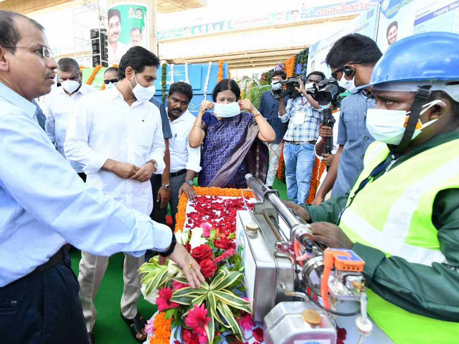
Camera distance of the orange device on machine?
(A) 71 cm (B) 40 cm
(A) 71 cm

Camera distance of the dark trousers at (156,204)?
(A) 145 cm (B) 337 cm (C) 221 cm (D) 95 cm
(C) 221 cm

Camera distance of the identity card on lanyard?
(A) 190 cm (B) 461 cm (C) 296 cm
(C) 296 cm

Camera distance of point (18,180)?
(A) 135 cm (B) 49 cm (C) 82 cm
(C) 82 cm

Camera distance of point (414,137)?
(A) 87 cm (B) 49 cm (C) 27 cm
(A) 87 cm

